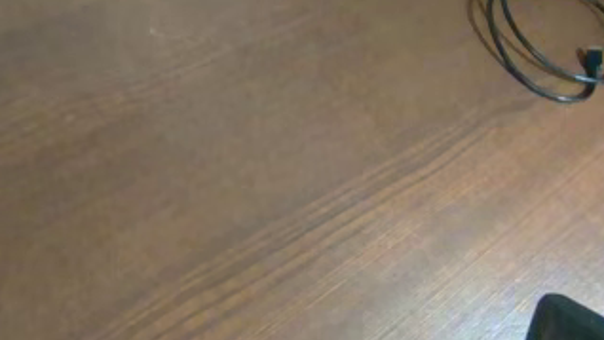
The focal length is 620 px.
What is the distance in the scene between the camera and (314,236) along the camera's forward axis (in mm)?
465

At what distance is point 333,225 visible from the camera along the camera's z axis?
0.47 m

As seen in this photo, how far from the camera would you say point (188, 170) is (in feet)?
1.48

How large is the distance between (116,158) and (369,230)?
0.20 metres

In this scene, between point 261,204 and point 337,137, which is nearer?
point 261,204

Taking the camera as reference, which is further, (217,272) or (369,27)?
(369,27)

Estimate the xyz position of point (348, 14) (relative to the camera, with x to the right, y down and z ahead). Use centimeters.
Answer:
(4.4, -14.9, 58.7)

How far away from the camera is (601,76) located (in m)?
0.67

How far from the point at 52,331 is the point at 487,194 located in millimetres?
360

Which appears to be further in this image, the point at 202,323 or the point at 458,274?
the point at 458,274

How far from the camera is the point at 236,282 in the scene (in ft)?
1.41

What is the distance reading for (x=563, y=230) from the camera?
55.3 centimetres

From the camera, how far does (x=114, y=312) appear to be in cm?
39.0

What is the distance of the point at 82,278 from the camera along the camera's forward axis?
392 millimetres

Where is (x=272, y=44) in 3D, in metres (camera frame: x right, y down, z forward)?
(-0.027, -0.110, 0.537)

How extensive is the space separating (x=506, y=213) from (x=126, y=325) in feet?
1.06

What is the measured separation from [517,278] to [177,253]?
27.1 centimetres
